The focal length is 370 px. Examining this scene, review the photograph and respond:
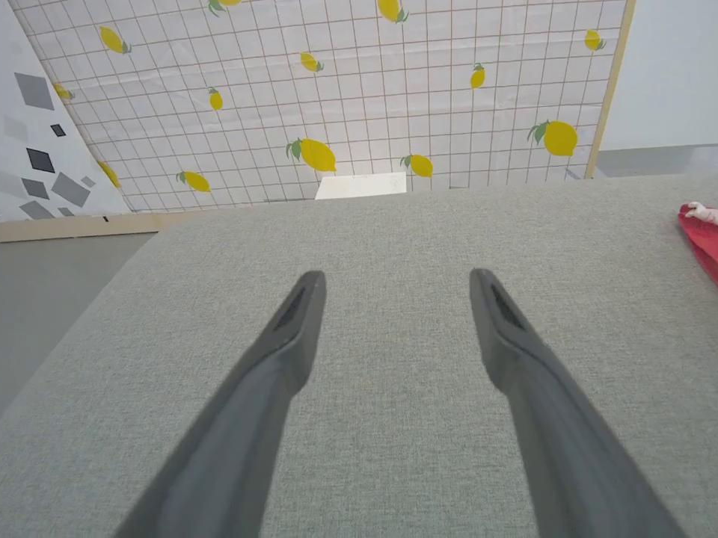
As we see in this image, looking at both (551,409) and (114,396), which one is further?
(114,396)

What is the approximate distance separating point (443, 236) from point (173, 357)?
24.9cm

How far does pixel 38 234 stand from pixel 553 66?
5.093ft

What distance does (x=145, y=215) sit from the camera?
3.624 ft

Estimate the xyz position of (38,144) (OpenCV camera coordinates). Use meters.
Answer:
(-0.842, -0.328, 0.970)

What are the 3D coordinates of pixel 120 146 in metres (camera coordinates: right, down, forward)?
(-0.616, -0.319, 0.957)

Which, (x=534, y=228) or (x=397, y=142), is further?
(x=397, y=142)

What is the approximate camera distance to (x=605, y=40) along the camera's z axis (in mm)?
688

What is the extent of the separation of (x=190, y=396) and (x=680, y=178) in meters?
0.54

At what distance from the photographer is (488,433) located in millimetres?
204

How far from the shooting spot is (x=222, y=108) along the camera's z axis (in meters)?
0.86

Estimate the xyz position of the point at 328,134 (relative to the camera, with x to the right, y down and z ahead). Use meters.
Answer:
(-0.073, -0.328, 0.882)

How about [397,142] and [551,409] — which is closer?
[551,409]

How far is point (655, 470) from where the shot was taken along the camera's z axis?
17.5 cm

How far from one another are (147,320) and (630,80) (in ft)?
3.94

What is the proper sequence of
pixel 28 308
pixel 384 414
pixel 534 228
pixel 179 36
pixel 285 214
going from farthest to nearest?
pixel 28 308, pixel 179 36, pixel 285 214, pixel 534 228, pixel 384 414

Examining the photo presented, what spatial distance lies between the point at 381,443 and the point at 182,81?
90.9cm

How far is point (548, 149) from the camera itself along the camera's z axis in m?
0.85

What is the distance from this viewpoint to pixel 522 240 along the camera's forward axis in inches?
12.61

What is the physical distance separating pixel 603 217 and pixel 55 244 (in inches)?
58.91

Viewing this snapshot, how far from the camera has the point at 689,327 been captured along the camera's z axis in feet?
0.74

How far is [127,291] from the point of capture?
0.38 metres

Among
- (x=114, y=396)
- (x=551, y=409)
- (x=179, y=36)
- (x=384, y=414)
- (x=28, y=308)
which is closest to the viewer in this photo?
(x=551, y=409)
